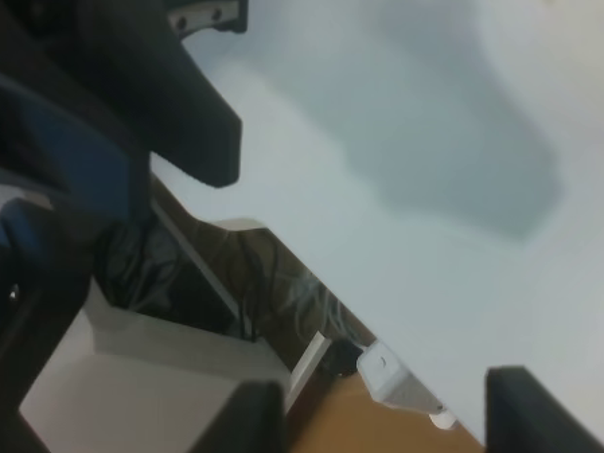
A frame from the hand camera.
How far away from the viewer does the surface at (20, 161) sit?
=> roughly 19.6 centimeters
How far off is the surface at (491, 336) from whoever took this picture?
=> roughly 29.8 centimeters
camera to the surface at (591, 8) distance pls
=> roughly 30.4 centimeters
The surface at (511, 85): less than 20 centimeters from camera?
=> no
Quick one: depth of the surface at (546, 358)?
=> roughly 27.7 centimeters
